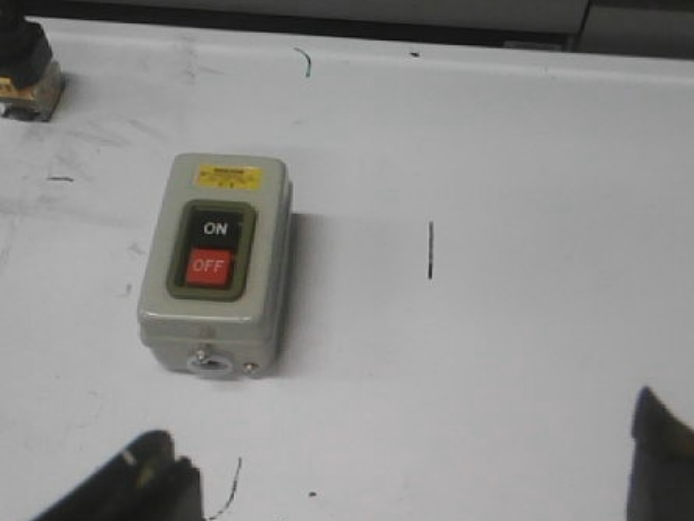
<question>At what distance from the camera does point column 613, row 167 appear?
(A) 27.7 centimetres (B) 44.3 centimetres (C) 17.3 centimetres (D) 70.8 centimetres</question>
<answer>B</answer>
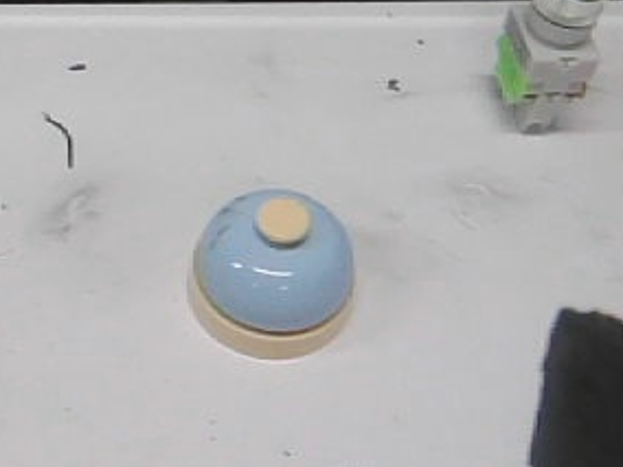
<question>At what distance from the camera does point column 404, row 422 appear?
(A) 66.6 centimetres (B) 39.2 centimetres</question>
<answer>B</answer>
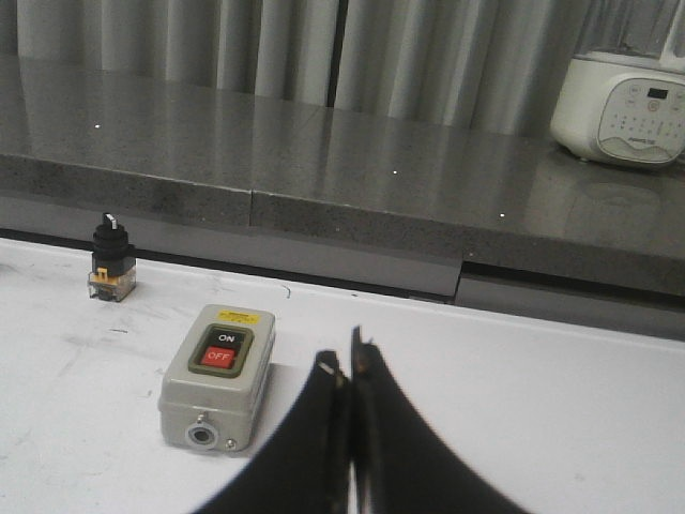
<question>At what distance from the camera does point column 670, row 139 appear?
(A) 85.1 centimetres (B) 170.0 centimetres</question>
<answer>A</answer>
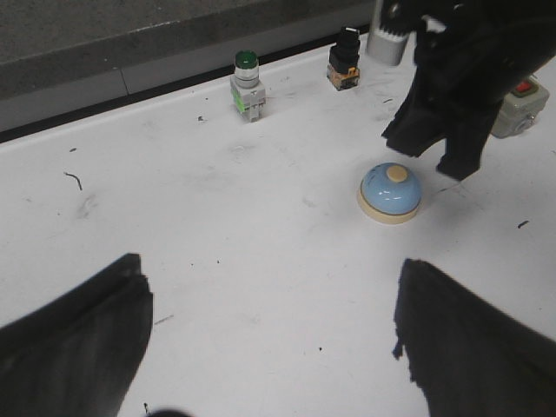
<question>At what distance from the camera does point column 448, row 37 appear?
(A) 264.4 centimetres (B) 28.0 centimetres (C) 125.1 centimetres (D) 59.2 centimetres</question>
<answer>B</answer>
